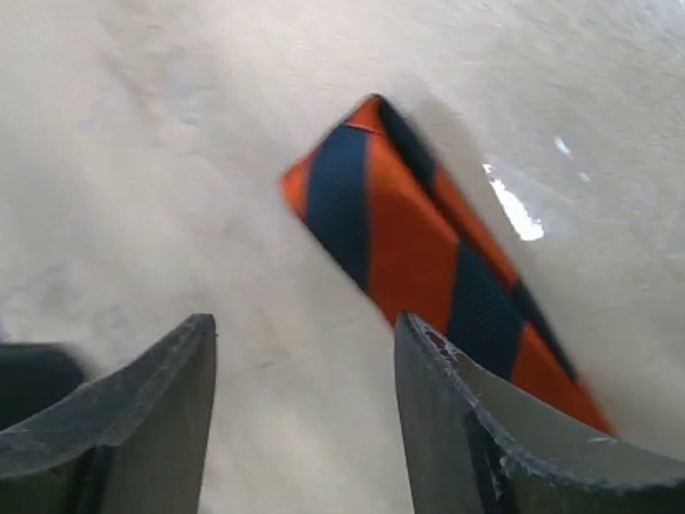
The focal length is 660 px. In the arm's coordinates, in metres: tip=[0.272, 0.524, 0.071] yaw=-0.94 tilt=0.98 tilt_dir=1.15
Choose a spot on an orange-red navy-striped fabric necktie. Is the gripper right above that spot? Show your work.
Orange-red navy-striped fabric necktie: pixel (370, 191)
Where the gripper would land: (376, 307)
Gap right in the image ~ 0.002 m
Gap up in the image ~ 0.030 m
Image right, in the arm's axes = (cos(yaw), sin(yaw)) = (cos(-0.94), sin(-0.94)) = (0.590, -0.808)
Image up, in the arm's axes = (-sin(yaw), cos(yaw)) = (0.808, 0.590)
Move = gap right * image right + gap up * image up = 0.002 * (0.590, -0.808) + 0.030 * (0.808, 0.590) = (0.025, 0.016) m
New position = tip + move = (0.272, 0.524) + (0.025, 0.016) = (0.297, 0.540) m
Distance to move = sqrt(0.025**2 + 0.016**2) = 0.030 m
Lined up (within 0.02 m)? 0.030 >= 0.02, so no
